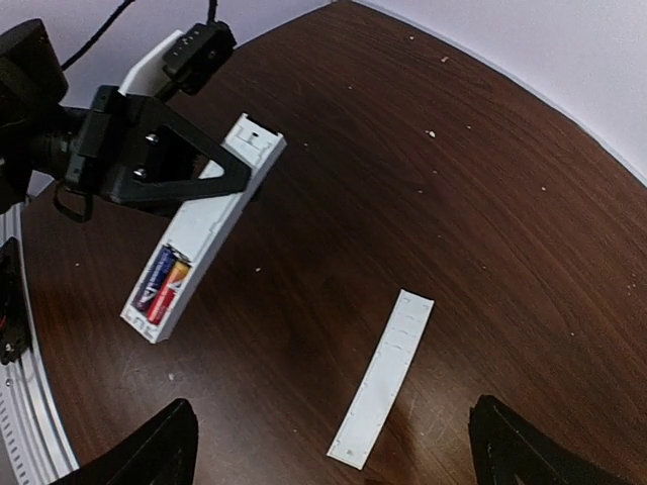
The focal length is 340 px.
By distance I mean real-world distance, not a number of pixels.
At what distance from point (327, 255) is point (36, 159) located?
0.26 metres

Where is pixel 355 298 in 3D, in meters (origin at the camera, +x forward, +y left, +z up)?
(0.289, -0.023, -0.050)

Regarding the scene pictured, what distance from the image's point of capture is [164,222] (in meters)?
0.35

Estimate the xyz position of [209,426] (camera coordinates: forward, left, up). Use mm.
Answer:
(251, 101, -159)

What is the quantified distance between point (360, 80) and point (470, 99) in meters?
0.14

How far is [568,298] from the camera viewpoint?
0.26 m

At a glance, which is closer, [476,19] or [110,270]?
[110,270]

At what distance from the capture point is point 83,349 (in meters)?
0.29

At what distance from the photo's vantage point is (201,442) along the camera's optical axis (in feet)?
0.80

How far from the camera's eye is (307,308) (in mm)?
290

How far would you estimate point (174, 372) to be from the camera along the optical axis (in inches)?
10.86

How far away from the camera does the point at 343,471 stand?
22.5 cm

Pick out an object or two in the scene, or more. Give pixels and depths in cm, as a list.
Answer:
- remote control [205,234]: 18.8 cm

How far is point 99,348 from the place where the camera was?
0.29m

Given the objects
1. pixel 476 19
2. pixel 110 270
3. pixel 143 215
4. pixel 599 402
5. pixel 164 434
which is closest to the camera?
pixel 164 434

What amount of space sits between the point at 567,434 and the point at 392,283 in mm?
211

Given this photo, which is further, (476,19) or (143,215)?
(476,19)

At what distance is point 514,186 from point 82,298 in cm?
49.3
